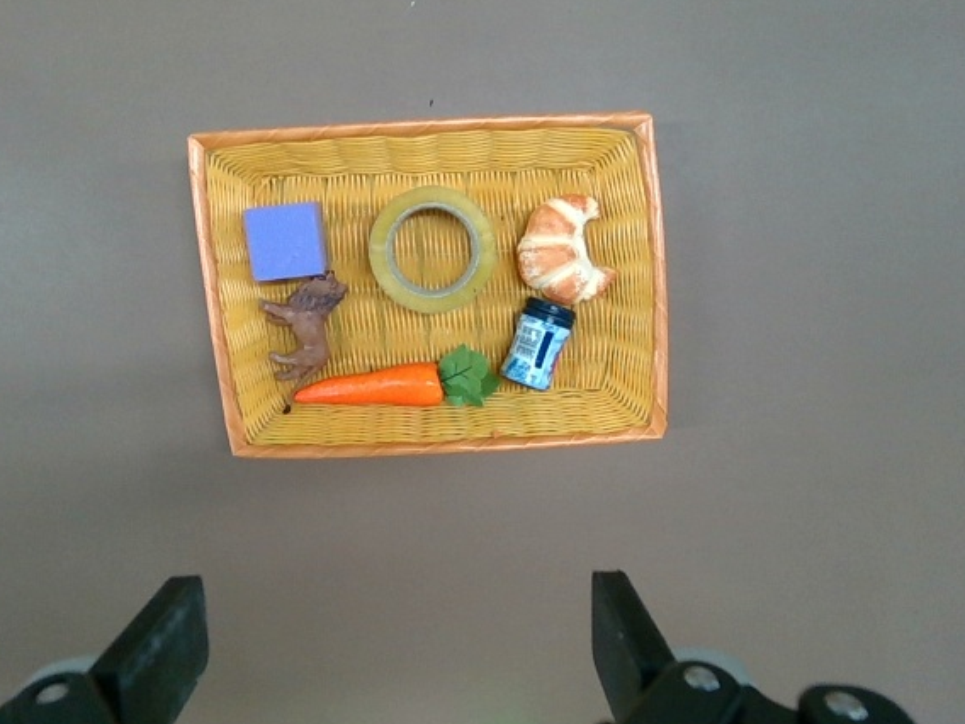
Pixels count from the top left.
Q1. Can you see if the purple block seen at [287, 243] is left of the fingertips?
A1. Yes.

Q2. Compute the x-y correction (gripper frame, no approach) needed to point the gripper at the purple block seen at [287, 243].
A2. Left: 11.7 cm, up: 9.8 cm.

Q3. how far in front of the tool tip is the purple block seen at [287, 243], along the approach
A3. 40.5 cm.

